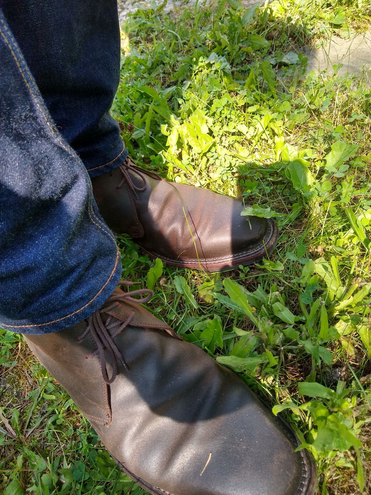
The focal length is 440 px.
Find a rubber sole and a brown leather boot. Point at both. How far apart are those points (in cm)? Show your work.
Rubber sole: at (225, 260), depth ≈ 51.5 cm
Brown leather boot: at (182, 221), depth ≈ 52.2 cm
Gap in the image plane ≈ 6.9 cm
Depth gap = 52.2 - 51.5 = 0.7 cm
Distance = sqrt(gap in the image plane^2 + depth gap^2) = sqrt(6.9^2 + 0.7^2) = 6.9 cm
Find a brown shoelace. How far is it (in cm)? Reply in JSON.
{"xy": [110, 324], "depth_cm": 41.0}
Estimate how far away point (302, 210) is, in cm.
53.9
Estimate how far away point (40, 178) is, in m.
0.328
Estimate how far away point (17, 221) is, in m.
0.324
